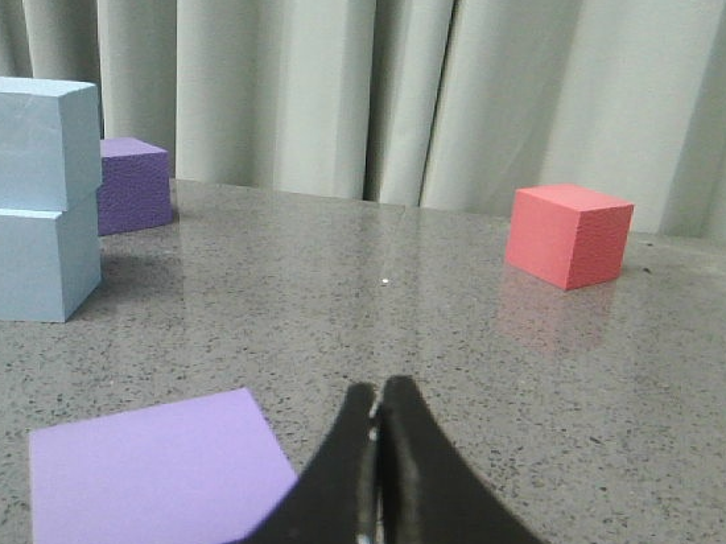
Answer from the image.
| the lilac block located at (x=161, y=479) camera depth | 16.8 cm |
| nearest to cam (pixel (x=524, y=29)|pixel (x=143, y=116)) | pixel (x=524, y=29) |
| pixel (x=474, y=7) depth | 56.3 cm |
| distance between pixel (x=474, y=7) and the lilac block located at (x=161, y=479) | 50.9 cm |
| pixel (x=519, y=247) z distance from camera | 49.5 cm |
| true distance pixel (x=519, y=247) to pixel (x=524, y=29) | 22.1 cm |
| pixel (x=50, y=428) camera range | 18.5 cm |
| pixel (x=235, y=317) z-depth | 38.8 cm |
